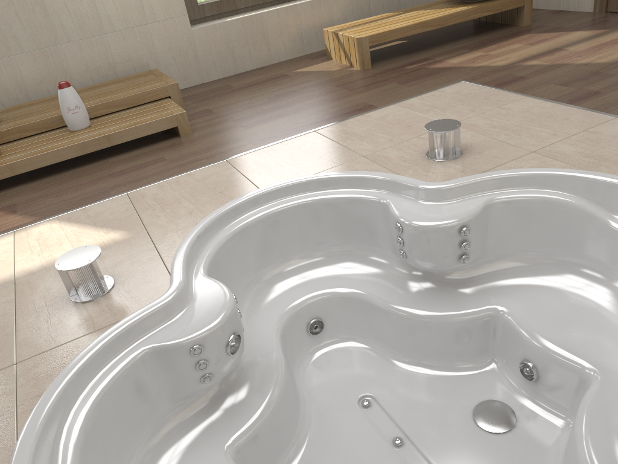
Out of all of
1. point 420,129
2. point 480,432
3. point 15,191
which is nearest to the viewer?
point 480,432

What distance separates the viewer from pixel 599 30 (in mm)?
3618

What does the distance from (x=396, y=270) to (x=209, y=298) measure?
0.85m

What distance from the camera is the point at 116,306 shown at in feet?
5.62

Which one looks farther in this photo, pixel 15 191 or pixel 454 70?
pixel 454 70

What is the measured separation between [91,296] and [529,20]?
3.77 m

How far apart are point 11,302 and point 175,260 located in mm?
575

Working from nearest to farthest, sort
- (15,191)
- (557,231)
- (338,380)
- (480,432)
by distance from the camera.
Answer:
(480,432)
(557,231)
(338,380)
(15,191)

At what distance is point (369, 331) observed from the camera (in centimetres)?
227

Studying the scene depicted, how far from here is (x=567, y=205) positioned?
1.94 m

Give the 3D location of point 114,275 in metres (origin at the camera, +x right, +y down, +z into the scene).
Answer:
(-0.68, 0.15, 1.88)

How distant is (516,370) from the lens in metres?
1.96

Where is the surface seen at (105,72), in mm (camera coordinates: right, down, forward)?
(-1455, -1136, 3824)

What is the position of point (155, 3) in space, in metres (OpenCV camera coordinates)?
(-1.09, -1.62, 3.80)

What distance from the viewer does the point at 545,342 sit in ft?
5.96

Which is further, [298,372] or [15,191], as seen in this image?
[15,191]

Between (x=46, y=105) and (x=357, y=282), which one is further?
(x=46, y=105)

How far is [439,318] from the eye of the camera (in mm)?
2022

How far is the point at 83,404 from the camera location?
1.43 meters

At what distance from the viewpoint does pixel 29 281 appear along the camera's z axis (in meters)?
1.94

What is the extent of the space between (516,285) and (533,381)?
378 mm

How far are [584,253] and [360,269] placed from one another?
0.87 meters

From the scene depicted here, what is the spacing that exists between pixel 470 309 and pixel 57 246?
5.37 feet
